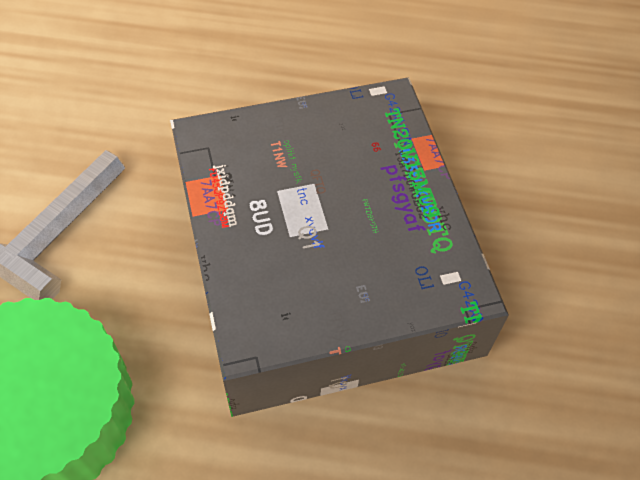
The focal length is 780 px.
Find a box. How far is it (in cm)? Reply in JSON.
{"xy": [332, 245], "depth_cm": 21.0}
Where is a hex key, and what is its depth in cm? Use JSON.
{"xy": [51, 227], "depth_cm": 23.6}
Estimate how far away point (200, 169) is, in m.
0.222
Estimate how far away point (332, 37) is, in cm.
29.0
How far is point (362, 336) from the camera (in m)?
0.196
